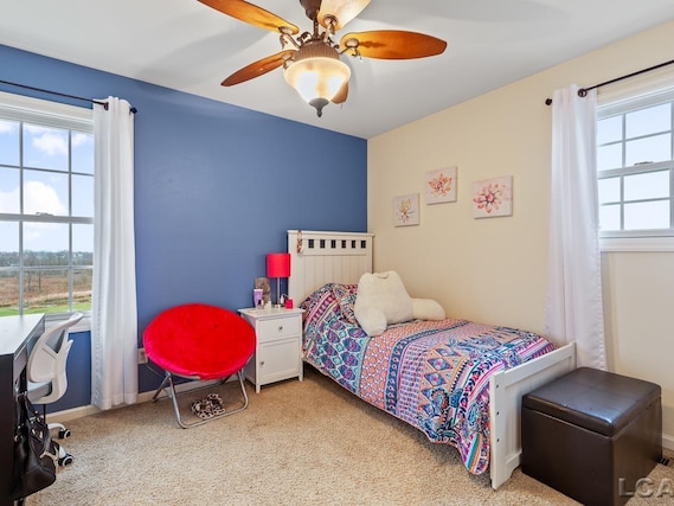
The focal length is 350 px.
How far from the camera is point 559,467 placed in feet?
5.67

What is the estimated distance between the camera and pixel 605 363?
89.9 inches

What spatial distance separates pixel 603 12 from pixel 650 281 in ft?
5.17

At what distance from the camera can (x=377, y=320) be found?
2640 millimetres

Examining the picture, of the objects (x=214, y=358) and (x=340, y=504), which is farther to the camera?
(x=214, y=358)

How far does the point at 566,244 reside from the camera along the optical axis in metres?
2.39

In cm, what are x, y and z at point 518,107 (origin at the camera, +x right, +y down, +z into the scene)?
(141, -114, 276)

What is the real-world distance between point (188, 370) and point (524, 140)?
2955 mm

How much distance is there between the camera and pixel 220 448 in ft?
6.72

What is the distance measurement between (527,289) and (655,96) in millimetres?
1432

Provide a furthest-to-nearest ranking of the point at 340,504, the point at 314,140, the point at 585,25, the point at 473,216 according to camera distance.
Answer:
1. the point at 314,140
2. the point at 473,216
3. the point at 585,25
4. the point at 340,504

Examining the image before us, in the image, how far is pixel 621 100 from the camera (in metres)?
2.28

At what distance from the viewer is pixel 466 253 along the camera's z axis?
123 inches

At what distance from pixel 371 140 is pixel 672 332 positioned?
3093 mm

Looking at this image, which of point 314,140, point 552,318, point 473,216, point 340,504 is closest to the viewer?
point 340,504

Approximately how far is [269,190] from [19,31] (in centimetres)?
197

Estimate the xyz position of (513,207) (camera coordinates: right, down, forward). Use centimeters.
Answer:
(139, -36, 280)

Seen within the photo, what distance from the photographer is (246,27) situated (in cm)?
202

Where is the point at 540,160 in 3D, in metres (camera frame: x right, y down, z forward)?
(1.51, -0.69, 2.64)

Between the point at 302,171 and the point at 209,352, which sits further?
the point at 302,171

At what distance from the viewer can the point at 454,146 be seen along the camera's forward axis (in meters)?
3.20

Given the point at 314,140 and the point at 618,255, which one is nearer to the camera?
the point at 618,255

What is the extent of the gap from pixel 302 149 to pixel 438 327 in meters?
2.19
